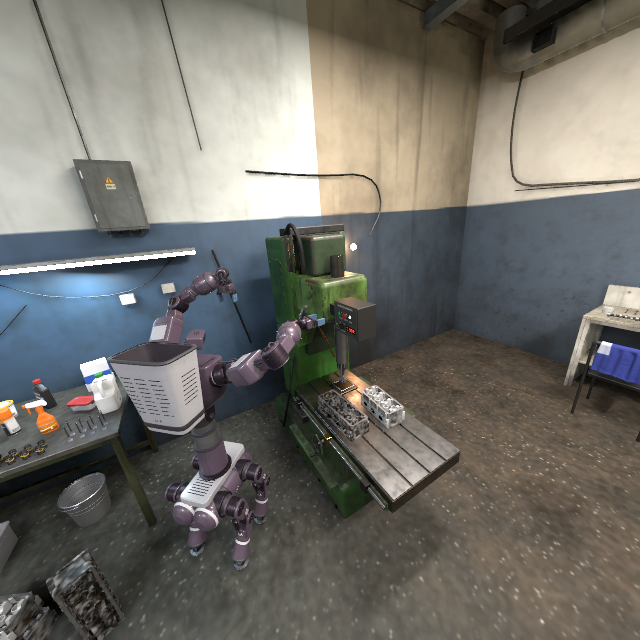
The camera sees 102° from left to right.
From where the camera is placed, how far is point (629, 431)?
2353 mm

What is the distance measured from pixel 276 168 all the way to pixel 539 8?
3.583m

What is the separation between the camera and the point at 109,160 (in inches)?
71.72

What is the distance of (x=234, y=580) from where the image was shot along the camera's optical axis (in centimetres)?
155.9

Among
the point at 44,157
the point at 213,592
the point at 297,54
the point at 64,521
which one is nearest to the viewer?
the point at 213,592

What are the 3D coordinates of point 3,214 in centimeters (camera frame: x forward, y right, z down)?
(171.8, -212.4, -70.8)

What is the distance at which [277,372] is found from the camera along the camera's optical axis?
10.217 feet

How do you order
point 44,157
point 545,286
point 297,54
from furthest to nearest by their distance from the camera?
point 545,286
point 297,54
point 44,157

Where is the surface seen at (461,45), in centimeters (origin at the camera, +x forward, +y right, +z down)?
(322.2, 178.1, -345.5)

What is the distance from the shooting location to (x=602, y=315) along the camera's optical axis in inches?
105.96

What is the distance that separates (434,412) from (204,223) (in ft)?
9.819

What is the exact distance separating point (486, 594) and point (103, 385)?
266.5 centimetres

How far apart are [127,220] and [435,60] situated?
153.03 inches

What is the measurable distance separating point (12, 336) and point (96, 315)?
0.509m

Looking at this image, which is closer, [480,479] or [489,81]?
[480,479]

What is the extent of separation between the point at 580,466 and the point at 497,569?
123.2 centimetres

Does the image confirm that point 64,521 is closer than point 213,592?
No

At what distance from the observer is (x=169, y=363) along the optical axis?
3.510ft

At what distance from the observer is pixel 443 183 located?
3688 millimetres

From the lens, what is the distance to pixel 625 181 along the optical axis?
264.2cm

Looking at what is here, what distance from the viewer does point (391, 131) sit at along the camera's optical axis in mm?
3039

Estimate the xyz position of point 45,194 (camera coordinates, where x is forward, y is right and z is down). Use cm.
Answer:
(179.0, -191.9, -87.7)
